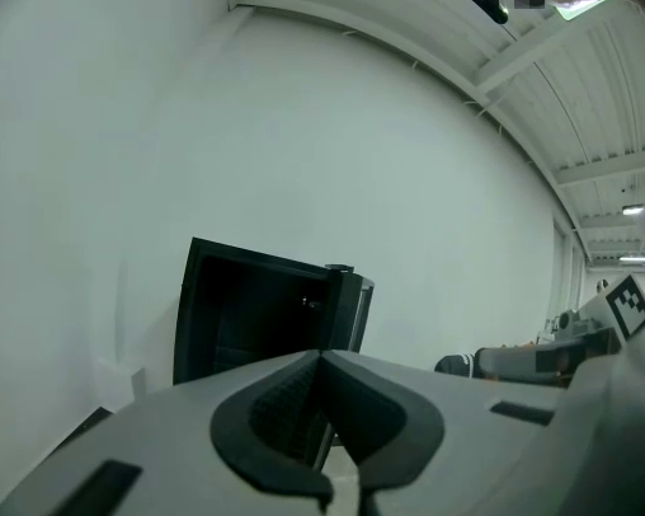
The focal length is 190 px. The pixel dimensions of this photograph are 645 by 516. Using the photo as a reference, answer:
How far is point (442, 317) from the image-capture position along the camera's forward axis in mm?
1034

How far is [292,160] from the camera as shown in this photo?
0.840 meters

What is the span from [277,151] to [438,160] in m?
1.006

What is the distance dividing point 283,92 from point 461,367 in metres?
1.987

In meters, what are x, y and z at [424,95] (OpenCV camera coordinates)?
(0.761, -1.210, 1.081)

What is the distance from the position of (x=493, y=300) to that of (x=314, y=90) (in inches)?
73.88

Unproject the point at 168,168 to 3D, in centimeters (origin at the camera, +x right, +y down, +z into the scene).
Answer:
(-68.3, -40.1, 67.1)

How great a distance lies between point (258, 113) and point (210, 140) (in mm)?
273

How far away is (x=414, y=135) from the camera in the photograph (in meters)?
1.027

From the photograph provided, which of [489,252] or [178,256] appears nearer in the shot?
[178,256]

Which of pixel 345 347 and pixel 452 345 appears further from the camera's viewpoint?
pixel 452 345

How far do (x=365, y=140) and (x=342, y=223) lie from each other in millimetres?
497

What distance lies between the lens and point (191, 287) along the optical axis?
1.231 ft

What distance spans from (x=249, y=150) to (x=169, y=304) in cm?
77.2

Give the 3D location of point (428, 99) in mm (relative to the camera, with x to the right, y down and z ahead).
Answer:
(790, -1183, 1087)

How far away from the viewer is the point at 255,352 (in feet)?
2.223

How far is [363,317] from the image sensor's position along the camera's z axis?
75.9cm

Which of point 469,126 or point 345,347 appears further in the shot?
point 469,126

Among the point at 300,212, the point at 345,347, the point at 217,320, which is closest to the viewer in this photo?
the point at 345,347

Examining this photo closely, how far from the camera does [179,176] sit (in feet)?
2.270

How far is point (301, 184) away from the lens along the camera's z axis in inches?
33.36

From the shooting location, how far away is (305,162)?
85.5 cm

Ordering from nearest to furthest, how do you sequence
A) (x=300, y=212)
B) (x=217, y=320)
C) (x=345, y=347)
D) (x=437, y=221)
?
(x=345, y=347)
(x=217, y=320)
(x=300, y=212)
(x=437, y=221)
